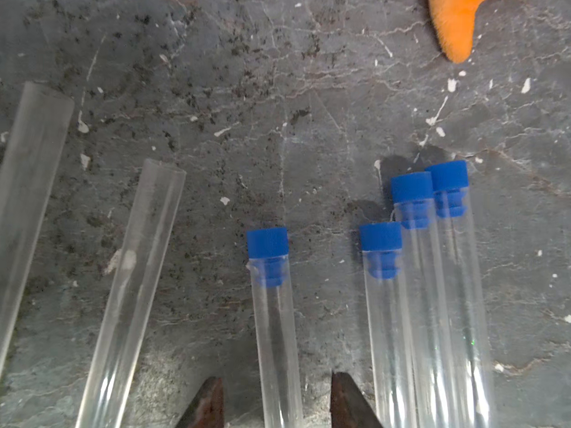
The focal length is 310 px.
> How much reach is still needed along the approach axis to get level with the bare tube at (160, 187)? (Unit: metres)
About 0.053 m.
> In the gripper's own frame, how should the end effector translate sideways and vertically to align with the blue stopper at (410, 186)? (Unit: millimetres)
Right 52 mm, up 46 mm.
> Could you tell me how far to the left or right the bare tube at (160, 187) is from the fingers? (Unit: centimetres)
Left 4.7 cm.
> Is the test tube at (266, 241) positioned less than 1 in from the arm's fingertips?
No.
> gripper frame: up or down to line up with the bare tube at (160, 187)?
Up.
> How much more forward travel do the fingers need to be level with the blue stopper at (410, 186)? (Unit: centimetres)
About 5.1 cm.
